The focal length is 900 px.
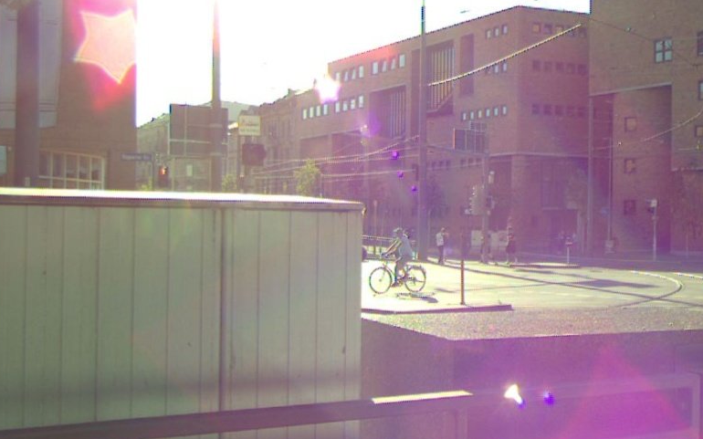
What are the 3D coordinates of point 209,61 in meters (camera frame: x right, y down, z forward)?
(-5.06, -5.48, 33.11)

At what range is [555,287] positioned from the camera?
75.4ft

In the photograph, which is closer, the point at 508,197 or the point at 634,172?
the point at 634,172

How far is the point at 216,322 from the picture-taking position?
1383cm

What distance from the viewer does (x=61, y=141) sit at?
90.8ft

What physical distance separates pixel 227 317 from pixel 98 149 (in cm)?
1746

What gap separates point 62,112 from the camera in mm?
27590

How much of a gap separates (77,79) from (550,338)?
64.7 feet

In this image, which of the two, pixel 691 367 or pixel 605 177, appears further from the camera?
pixel 605 177

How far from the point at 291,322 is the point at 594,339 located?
15.2 ft

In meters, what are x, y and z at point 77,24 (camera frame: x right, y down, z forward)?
(-8.12, -5.61, 27.75)

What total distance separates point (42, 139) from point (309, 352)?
62.3ft

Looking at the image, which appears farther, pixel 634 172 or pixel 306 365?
pixel 634 172

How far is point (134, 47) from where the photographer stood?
93.0 ft

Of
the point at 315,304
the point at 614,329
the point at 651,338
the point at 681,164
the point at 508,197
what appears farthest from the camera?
the point at 508,197

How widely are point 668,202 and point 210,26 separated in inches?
1630

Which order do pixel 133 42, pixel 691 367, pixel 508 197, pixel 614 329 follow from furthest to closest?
pixel 508 197, pixel 133 42, pixel 614 329, pixel 691 367

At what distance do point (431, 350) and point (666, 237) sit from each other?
6268cm

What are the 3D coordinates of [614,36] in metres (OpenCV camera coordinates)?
(21.97, -14.69, 73.27)

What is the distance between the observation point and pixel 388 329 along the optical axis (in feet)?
43.1

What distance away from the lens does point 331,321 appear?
14322 millimetres

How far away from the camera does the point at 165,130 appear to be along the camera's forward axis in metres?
32.8

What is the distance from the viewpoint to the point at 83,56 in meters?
27.8
